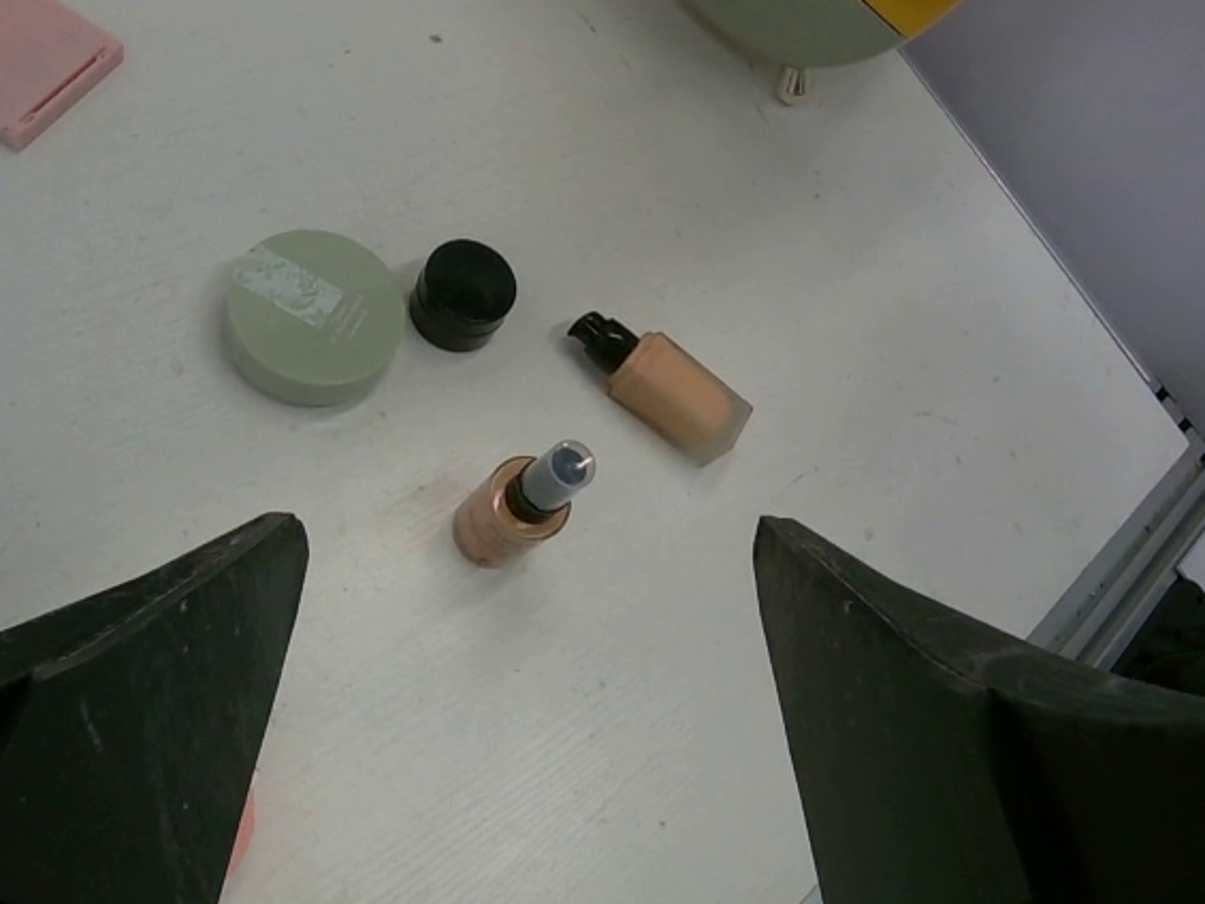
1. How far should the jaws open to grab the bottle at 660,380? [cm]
4.1cm
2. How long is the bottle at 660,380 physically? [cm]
10.0cm
